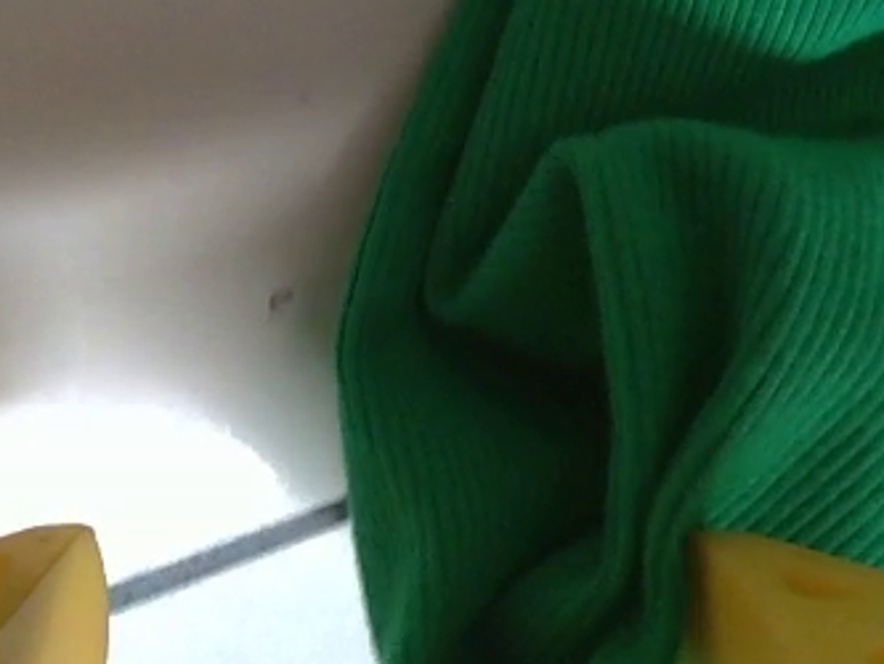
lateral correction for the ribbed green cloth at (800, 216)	right
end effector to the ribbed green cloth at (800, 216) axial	1.5 centimeters
